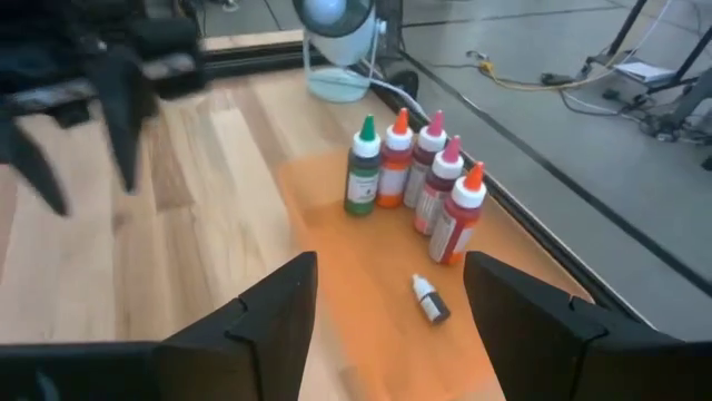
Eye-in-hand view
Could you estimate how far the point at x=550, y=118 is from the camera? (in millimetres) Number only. 2308
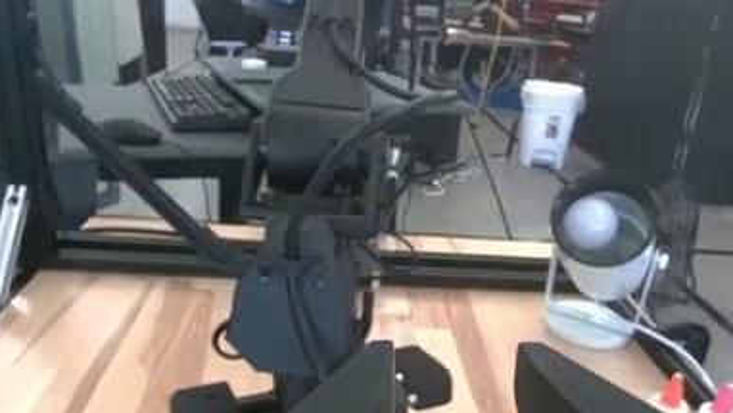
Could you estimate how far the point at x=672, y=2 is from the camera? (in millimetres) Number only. 3894
